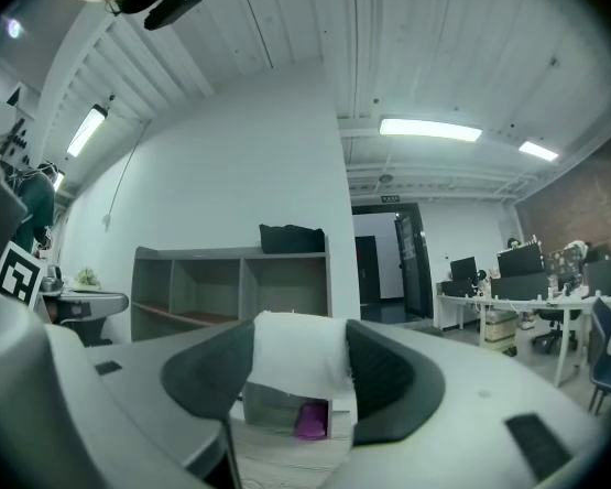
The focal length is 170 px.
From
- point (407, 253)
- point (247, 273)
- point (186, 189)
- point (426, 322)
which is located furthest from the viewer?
point (407, 253)

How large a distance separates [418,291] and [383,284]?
2.784 feet

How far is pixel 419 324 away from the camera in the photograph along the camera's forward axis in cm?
267.8

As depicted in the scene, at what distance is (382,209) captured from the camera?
3250 mm

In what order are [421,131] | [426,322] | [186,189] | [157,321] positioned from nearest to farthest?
1. [157,321]
2. [186,189]
3. [421,131]
4. [426,322]

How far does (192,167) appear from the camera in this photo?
77.6cm

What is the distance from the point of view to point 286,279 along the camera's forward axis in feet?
1.881

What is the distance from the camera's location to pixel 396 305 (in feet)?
11.847

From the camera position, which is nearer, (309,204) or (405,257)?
(309,204)

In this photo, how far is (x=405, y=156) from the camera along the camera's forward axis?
2026mm

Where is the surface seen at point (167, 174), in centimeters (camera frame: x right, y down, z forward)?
(-87.6, -44.0, 81.5)

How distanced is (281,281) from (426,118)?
1.770m

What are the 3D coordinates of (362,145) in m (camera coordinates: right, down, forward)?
(0.740, -1.249, 1.864)

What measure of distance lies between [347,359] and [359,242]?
156.55 inches

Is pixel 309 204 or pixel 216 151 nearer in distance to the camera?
pixel 309 204

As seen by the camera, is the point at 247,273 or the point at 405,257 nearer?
the point at 247,273

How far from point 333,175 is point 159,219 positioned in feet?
3.136

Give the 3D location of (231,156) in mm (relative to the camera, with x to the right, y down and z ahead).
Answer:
(-375, -446, 738)

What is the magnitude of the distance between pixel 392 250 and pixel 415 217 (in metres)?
1.002

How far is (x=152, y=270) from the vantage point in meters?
0.647

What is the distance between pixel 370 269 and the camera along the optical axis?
3785 millimetres

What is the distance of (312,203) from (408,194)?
119.71 inches

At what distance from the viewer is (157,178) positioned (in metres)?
0.829
